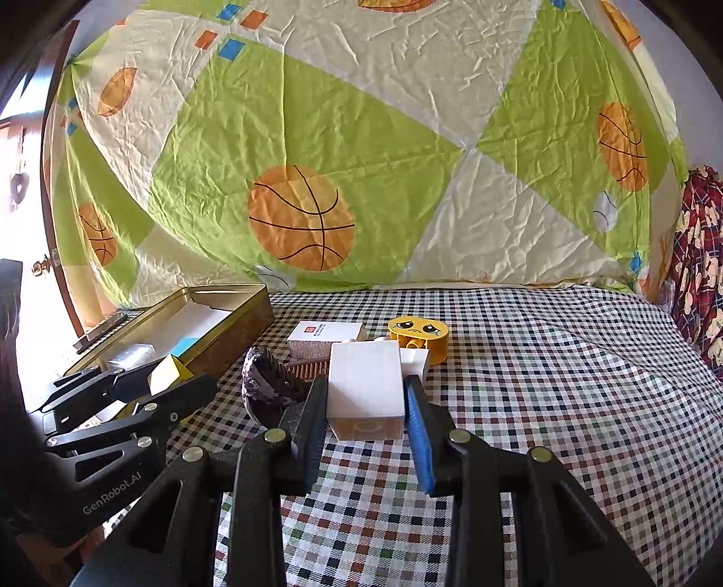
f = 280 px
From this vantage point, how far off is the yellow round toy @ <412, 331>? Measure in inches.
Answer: 10.6 in
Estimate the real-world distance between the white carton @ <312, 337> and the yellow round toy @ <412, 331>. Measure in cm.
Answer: 10.3 cm
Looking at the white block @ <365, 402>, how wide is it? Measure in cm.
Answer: 3.1 cm
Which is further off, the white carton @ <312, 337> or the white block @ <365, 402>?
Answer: The white carton
